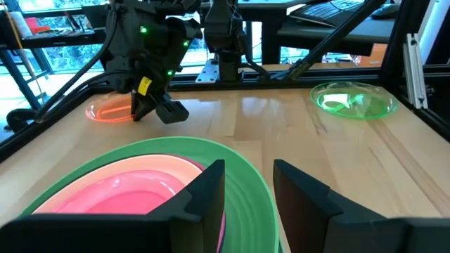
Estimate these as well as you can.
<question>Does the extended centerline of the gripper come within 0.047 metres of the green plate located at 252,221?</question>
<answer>No.</answer>
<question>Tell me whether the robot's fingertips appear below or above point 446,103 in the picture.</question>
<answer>In the picture, the robot's fingertips are below point 446,103.</answer>
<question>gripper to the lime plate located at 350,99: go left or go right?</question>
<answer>Easy: right.</answer>
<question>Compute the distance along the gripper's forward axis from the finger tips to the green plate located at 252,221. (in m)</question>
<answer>Roughly 0.082 metres.</answer>
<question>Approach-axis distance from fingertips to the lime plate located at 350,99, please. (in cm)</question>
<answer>36.8 centimetres.</answer>
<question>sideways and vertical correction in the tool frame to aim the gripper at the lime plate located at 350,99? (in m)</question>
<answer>To center the lime plate located at 350,99 on the tool axis, the gripper moves 0.246 metres right and 0.048 metres down.</answer>
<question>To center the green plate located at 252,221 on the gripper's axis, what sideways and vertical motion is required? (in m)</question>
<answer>Move the gripper 0.014 metres right and 0.107 metres down.</answer>
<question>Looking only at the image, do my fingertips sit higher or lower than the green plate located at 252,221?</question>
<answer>In the image, the fingertips appear higher than the green plate located at 252,221.</answer>
